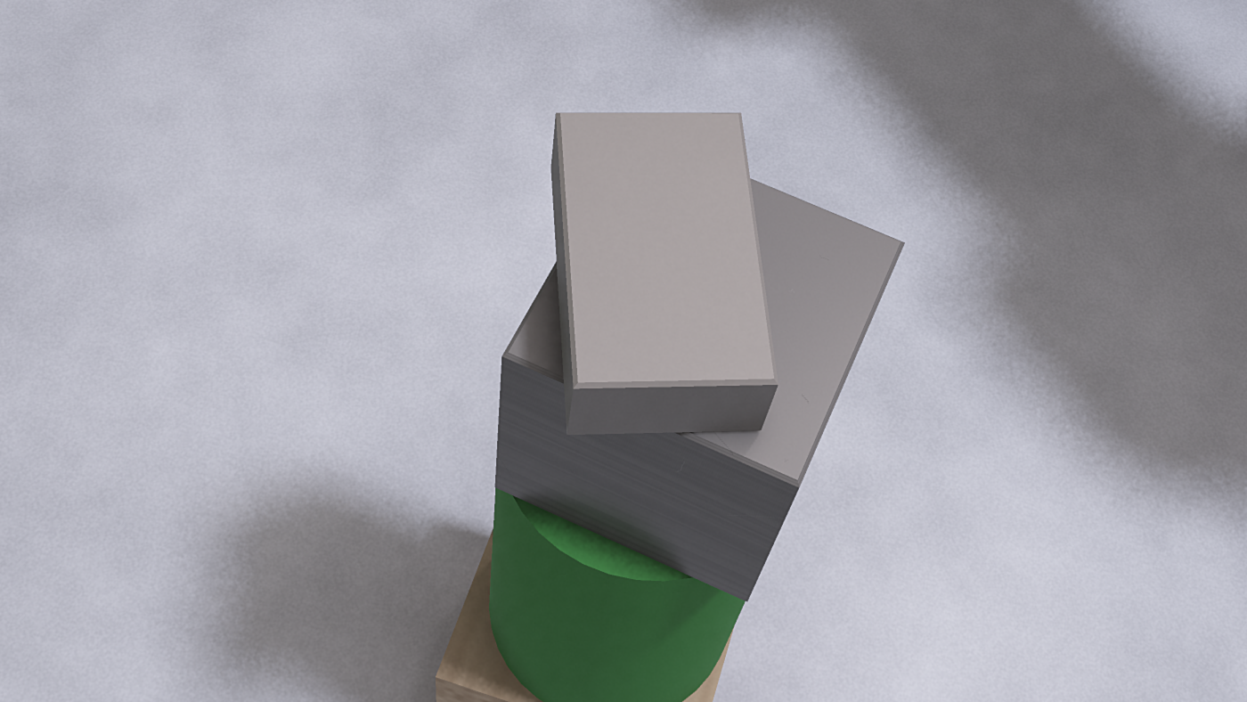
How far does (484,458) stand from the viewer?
0.369 metres

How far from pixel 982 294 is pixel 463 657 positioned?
0.595 ft

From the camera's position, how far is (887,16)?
45.0 cm

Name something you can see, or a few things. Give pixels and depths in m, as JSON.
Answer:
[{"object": "block", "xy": [659, 274], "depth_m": 0.190}]

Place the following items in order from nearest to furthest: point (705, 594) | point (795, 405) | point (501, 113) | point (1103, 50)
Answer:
point (795, 405) < point (705, 594) < point (501, 113) < point (1103, 50)

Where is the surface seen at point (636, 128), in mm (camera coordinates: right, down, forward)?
(2, -28, 200)

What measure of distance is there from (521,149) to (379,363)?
2.91 inches

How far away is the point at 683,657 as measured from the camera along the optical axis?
263 millimetres

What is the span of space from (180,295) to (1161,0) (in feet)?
0.962

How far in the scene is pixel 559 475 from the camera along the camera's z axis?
0.718 ft

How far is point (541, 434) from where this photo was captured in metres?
0.211

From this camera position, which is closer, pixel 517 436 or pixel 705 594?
pixel 517 436

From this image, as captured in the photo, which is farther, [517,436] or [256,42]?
[256,42]

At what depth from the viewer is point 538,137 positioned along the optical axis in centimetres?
41.7

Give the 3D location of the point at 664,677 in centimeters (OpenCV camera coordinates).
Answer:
(0.7, 5.6, 27.0)

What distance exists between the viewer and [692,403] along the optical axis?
0.187 m

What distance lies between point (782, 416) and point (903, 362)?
0.203 m

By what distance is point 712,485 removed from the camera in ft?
0.661
